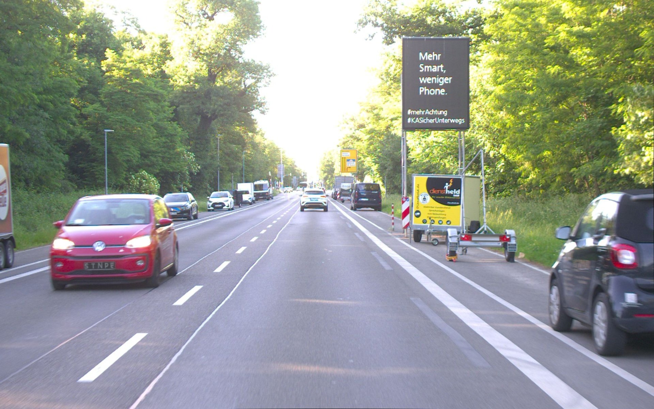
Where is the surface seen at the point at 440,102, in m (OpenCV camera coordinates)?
(3.90, -3.28, 39.23)

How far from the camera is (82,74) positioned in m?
73.7

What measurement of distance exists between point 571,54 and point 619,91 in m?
6.26

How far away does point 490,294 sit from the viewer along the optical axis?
679 inches

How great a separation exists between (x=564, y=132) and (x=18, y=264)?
27390mm

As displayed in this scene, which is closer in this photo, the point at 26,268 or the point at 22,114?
the point at 26,268

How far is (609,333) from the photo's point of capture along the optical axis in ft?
35.5

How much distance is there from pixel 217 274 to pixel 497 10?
3804cm

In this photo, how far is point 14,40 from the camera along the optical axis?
52686mm

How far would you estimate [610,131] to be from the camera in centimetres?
3832

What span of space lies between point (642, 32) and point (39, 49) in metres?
33.4

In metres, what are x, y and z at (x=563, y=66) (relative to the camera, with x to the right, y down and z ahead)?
(8.02, -4.47, 39.29)

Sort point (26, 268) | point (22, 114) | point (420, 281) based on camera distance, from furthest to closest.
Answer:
1. point (22, 114)
2. point (26, 268)
3. point (420, 281)

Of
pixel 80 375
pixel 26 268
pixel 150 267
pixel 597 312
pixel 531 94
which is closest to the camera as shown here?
pixel 80 375

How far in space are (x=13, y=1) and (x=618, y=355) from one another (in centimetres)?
4395

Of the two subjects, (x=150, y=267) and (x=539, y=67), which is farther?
(x=539, y=67)

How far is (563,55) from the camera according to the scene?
131ft

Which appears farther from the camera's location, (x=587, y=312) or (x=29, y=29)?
(x=29, y=29)

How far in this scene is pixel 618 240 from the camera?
10.8 meters

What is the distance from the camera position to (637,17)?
34589 mm

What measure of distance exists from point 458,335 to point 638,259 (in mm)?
2353

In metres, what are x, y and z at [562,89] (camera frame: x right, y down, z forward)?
(8.11, -3.74, 39.87)

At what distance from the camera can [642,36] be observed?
114 feet
